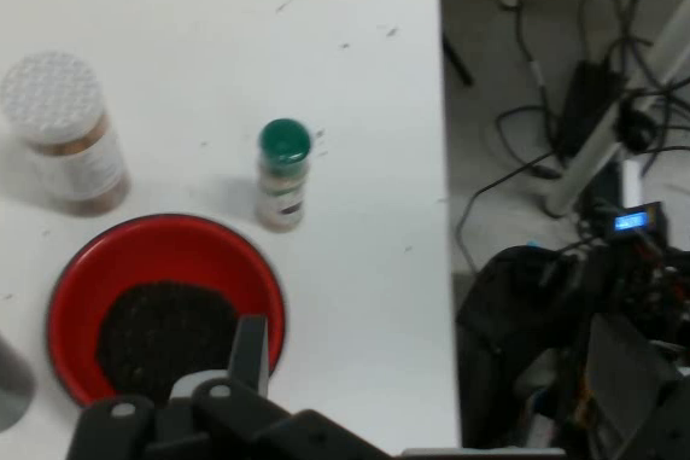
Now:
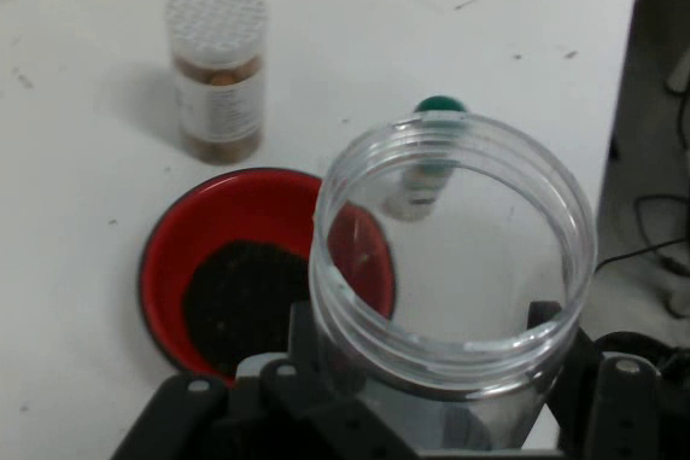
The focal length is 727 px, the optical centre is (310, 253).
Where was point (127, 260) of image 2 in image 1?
[31, 332]
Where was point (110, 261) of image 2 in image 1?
[16, 337]
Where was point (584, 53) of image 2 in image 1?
[403, 29]
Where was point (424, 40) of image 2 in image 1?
[256, 47]
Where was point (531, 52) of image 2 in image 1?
[356, 35]
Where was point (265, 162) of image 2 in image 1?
[140, 204]
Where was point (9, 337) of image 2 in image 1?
out of view
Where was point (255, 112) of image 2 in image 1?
[114, 165]
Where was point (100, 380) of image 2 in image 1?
[38, 451]
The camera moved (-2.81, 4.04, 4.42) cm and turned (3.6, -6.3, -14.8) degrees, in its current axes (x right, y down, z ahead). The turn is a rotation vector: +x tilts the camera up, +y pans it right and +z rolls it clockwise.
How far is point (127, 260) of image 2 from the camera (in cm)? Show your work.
Match in image 1: (31, 332)
Lens distortion: small
Without the rotation = (31, 332) rotated by (-3.6, 6.3, 14.8) degrees = (101, 313)
Shift in y = 313 - 260 = 53 px
Pixels from centre = 313 - 253 = 60 px
Depth = (focal length × move down - pixels from centre × move ahead) / shift = (727 × 4.04 - 60 × 4.42) / 53 = (2937.08 - 265.2) / 53 = 2671.88 / 53 = 50.4 cm
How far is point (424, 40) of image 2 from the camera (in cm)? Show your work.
Match in image 1: (256, 47)
Lens distortion: small
Without the rotation = (256, 47) rotated by (-3.6, 6.3, 14.8) degrees = (383, 98)
Shift in y = 98 - 40 = 58 px
Pixels from centre = 98 - 253 = -155 px
Depth = (focal length × move down - pixels from centre × move ahead) / shift = (727 × 4.04 - (-155) × 4.42) / 58 = (2937.08 - (-685.1)) / 58 = 3622.18 / 58 = 62.5 cm
